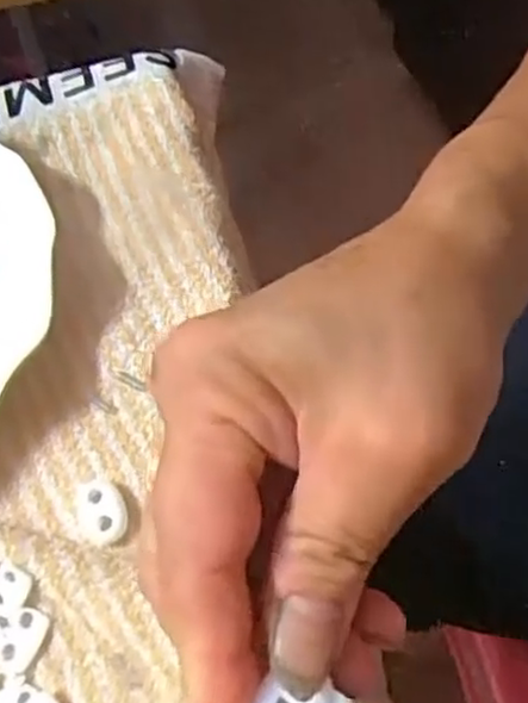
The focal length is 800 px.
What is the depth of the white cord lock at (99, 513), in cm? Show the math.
Opposite edges: (100, 478), (100, 547)
True size ≈ 2.4 cm
Size in the image = 547 − 478 = 69 px
Depth = focal length × true size / size in the image = 800 × 2.4 / 69 = 27.8 cm
